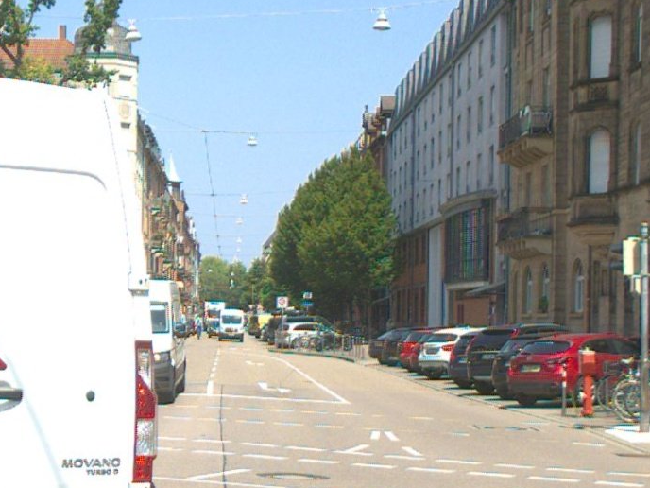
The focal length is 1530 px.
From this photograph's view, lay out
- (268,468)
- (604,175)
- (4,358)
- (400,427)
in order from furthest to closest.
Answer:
(604,175)
(400,427)
(268,468)
(4,358)

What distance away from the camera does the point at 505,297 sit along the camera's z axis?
70661 mm

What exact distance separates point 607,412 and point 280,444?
11.4 meters

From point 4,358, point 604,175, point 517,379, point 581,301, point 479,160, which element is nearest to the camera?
point 4,358

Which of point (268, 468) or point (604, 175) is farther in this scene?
point (604, 175)

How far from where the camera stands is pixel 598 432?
25.8 m

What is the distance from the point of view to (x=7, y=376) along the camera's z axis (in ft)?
20.7

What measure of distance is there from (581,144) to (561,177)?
21.8ft

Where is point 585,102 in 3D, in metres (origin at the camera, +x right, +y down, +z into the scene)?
(8.51, -4.44, 52.54)

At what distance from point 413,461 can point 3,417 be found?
12703 mm

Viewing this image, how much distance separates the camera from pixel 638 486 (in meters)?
16.5

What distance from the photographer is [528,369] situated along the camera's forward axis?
33134 mm

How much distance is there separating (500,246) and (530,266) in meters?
2.06

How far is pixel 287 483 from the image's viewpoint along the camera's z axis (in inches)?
599

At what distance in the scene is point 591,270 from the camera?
54.9 meters

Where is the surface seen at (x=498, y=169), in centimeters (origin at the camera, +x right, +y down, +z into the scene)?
(807, -329, 7425)

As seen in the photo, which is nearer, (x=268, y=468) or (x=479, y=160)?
(x=268, y=468)

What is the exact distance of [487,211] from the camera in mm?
75306

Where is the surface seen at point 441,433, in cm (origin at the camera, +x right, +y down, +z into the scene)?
(182, 284, 2437)

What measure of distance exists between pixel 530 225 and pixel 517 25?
877cm

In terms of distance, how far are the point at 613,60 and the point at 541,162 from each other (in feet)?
33.0

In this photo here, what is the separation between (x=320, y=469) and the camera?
55.9ft

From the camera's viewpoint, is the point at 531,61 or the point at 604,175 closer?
the point at 604,175
